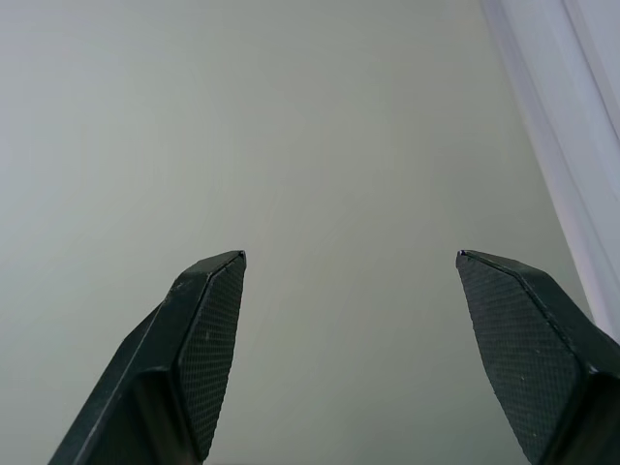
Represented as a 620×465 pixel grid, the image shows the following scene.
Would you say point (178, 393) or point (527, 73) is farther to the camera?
point (527, 73)

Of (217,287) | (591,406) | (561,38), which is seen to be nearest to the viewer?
(591,406)

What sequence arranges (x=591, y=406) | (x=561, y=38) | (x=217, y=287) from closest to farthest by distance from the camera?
(x=591, y=406) < (x=217, y=287) < (x=561, y=38)

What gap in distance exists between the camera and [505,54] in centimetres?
46.5

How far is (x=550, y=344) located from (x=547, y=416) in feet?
0.04

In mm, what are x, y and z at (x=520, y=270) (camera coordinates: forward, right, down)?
(78, 43, 8)

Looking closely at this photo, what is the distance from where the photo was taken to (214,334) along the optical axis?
7.7 cm

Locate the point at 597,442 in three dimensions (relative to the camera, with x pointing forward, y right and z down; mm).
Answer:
(60, 46, 34)

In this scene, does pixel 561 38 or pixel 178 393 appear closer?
pixel 178 393

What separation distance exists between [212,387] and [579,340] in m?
0.07

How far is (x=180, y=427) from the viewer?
0.214 ft

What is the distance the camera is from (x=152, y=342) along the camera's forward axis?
0.07 meters

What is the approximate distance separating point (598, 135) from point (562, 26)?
0.401 ft

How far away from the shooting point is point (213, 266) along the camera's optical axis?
84 mm

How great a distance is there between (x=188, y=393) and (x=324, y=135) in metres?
0.42

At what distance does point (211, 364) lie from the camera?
0.247ft

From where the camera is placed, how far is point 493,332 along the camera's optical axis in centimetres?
8.8

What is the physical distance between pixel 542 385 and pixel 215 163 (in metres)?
0.42

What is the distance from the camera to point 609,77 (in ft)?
1.18

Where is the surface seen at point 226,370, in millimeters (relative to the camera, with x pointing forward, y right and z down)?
(86, -19, 31)

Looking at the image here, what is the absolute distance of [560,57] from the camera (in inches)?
15.91

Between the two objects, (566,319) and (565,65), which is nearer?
(566,319)

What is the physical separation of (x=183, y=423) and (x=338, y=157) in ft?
1.35
